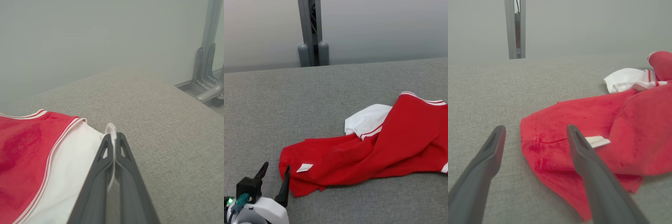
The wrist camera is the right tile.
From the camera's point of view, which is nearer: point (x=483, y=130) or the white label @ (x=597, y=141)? white label @ (x=597, y=141)
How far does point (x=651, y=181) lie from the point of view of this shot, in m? 0.152
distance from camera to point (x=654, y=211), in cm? 13.4
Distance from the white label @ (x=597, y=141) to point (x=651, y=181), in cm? 6.8
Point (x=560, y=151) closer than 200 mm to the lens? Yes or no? yes
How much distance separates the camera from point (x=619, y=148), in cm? 12.8
